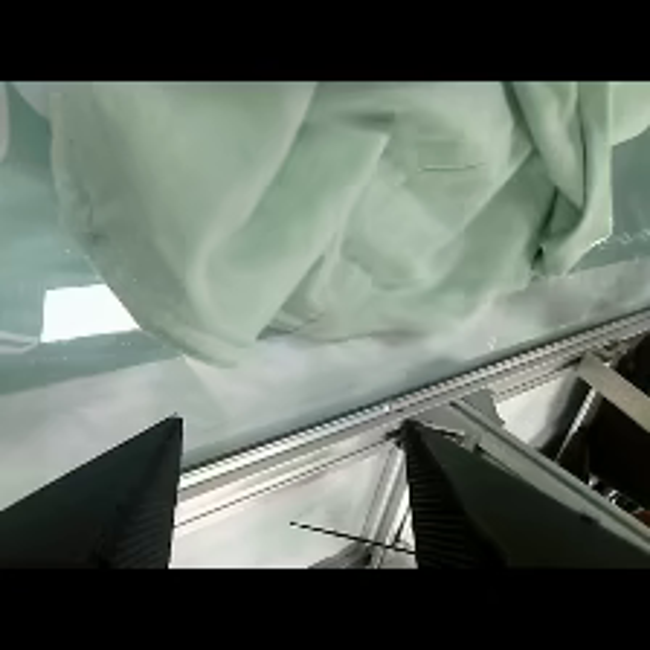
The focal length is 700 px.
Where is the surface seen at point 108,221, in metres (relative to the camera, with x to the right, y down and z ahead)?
(-0.056, -0.033, 0.201)

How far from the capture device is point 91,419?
24.1cm

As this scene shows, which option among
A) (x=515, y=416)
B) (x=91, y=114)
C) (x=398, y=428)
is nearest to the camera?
(x=91, y=114)

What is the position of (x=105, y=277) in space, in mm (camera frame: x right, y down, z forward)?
(-61, -18, 214)

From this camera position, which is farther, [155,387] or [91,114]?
[155,387]

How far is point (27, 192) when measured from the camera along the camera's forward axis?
0.186m

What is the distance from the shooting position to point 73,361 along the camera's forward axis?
0.734 feet

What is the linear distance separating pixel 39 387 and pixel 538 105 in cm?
21.0

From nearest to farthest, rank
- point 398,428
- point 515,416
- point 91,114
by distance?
1. point 91,114
2. point 398,428
3. point 515,416

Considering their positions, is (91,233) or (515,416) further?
(515,416)

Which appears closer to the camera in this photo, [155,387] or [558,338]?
[155,387]

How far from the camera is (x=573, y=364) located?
0.519 metres

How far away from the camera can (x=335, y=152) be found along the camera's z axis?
9.17 inches

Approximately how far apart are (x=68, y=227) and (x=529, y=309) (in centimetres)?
31.1

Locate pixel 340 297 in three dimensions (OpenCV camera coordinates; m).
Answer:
(0.015, -0.016, 0.284)

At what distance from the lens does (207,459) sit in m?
0.297

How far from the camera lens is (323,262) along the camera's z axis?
0.836 feet

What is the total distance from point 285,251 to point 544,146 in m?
0.128

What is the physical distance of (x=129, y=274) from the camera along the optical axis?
21.3 cm

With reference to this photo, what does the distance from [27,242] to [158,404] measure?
0.087 meters

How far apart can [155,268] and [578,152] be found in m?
0.188

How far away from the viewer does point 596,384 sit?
1.650 feet

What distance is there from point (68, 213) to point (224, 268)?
0.164ft
